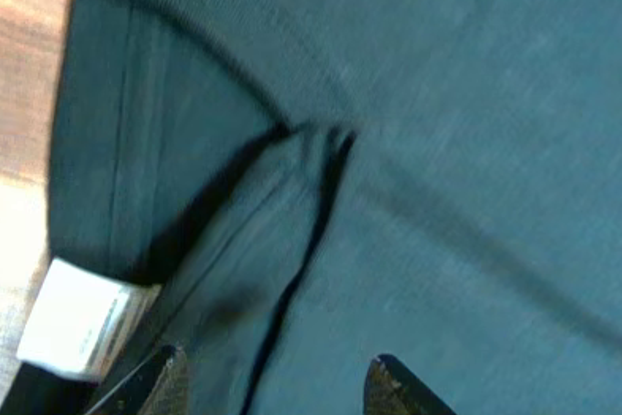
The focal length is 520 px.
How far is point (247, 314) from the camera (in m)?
0.16
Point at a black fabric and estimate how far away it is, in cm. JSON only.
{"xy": [497, 67], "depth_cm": 18.3}
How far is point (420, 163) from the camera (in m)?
0.18
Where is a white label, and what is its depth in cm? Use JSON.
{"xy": [91, 308], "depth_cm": 14.6}
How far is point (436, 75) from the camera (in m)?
0.18
